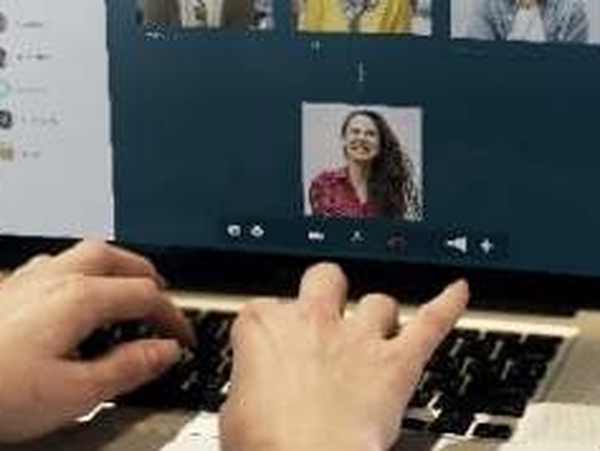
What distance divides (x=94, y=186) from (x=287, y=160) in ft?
0.48

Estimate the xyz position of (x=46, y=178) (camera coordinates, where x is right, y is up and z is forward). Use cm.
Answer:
(-18, 3, 126)

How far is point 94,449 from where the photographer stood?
41.2 inches

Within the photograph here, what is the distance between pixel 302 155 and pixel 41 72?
20 cm

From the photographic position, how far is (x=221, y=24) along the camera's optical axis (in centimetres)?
120

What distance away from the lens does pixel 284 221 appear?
121 cm

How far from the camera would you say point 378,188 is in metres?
1.18

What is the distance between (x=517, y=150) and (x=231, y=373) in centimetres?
24

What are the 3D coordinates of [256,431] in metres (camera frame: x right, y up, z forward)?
(-0.02, -0.11, 0.93)

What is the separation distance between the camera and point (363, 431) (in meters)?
0.92

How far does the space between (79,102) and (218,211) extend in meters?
0.12

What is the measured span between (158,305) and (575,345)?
271mm

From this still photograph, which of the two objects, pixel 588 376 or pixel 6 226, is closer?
pixel 588 376

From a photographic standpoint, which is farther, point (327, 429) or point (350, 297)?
point (350, 297)

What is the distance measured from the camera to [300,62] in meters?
1.18

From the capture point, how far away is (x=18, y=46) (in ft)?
4.09

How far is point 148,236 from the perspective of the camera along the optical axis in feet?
4.09

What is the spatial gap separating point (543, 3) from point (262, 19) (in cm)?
19

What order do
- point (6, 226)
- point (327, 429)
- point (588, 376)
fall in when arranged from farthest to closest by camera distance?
1. point (6, 226)
2. point (588, 376)
3. point (327, 429)

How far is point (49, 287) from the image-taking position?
3.59ft

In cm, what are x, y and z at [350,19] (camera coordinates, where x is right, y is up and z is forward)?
(3, 14, 116)

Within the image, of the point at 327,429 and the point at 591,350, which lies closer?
the point at 327,429

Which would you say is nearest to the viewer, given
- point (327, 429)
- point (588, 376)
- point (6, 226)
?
point (327, 429)
